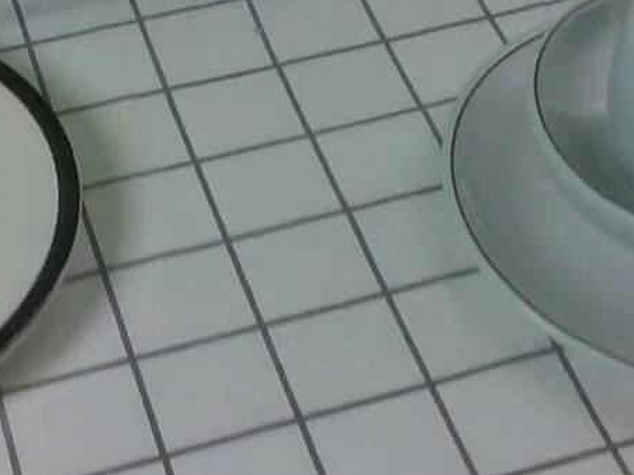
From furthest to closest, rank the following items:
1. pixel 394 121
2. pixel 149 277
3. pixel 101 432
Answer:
pixel 394 121 > pixel 149 277 > pixel 101 432

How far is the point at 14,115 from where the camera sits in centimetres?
47.0

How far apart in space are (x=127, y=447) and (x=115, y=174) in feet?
0.380

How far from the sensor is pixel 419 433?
1.404 feet

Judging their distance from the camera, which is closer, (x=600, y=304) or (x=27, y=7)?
(x=600, y=304)

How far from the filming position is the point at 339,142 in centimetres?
49.9

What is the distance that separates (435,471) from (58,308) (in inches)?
5.59

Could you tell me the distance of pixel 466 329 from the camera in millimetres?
453

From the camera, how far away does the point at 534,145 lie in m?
0.486

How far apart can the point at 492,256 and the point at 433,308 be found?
1.12 inches

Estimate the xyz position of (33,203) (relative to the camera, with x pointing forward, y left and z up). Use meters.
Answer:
(0.452, 0.102, 0.013)

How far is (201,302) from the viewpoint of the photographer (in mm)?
451

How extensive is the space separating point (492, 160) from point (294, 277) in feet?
0.283

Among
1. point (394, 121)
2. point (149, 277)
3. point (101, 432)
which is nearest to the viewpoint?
point (101, 432)

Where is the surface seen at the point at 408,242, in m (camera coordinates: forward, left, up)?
(0.474, -0.034, -0.002)

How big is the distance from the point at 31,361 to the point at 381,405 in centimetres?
12.1

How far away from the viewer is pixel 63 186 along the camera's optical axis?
1.478ft

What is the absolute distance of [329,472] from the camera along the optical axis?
1.365 feet

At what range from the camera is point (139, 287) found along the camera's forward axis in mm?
453

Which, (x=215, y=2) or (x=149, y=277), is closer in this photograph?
(x=149, y=277)

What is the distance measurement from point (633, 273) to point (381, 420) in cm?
10.8

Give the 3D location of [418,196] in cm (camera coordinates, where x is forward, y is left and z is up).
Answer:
(48.6, -3.8, 1.6)
